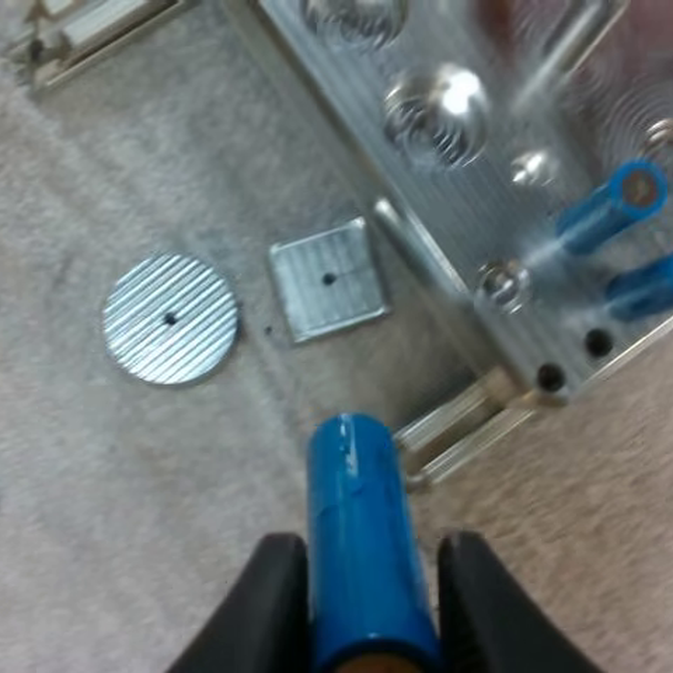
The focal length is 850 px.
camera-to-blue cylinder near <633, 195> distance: 10.6 inches.
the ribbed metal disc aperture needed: 2.0 inches.
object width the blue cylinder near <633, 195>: 0.6 inches.
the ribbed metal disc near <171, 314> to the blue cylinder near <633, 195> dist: 6.6 inches.
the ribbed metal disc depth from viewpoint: 12.8 inches.
